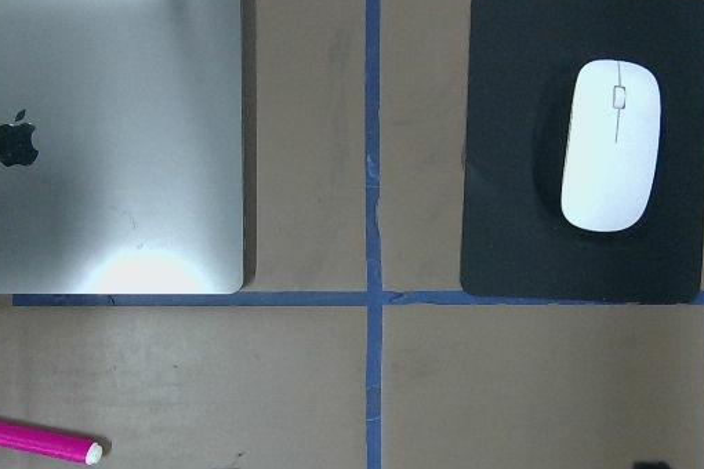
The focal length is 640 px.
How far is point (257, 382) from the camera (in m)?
0.446
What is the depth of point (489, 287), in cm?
44.1
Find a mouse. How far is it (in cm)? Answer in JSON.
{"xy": [610, 160], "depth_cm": 41.4}
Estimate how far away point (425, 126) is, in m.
0.436
